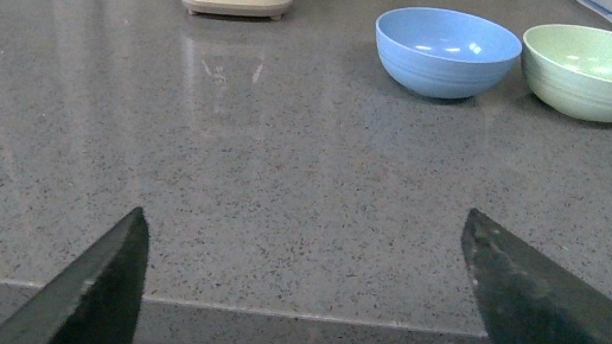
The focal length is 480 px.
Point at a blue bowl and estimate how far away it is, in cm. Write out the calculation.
Location: (426, 65)
Opposite edges: (378, 47), (515, 60)
Apparent size = √((515 − 378)² + (60 − 47)²) = 138 px
Physical size ≈ 11.6 cm
Distance = focal length × physical size / apparent size = 480 × 11.6 / 138 = 40.3 cm
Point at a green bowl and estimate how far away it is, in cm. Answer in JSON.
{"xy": [592, 91], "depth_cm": 39.0}
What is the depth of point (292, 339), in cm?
25.8
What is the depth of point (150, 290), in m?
0.26
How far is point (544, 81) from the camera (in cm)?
41.9
